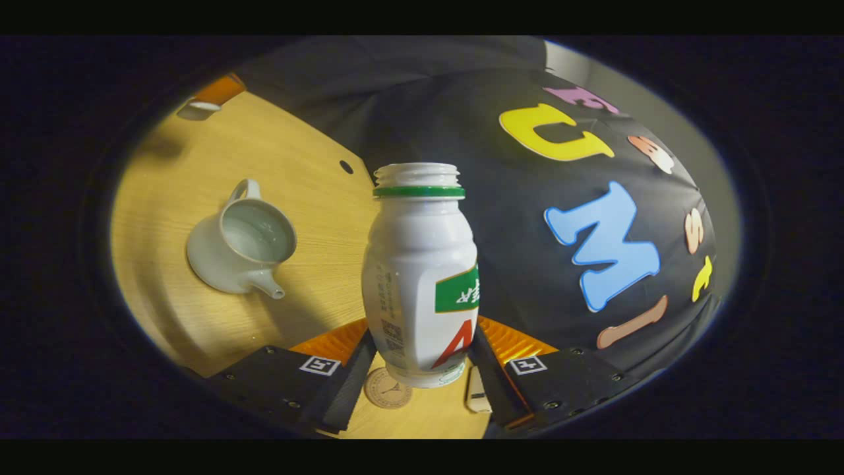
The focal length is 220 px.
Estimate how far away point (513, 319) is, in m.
0.449
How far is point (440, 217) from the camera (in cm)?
8.4
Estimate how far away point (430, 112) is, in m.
0.551
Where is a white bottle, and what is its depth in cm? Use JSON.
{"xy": [420, 261], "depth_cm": 8.2}
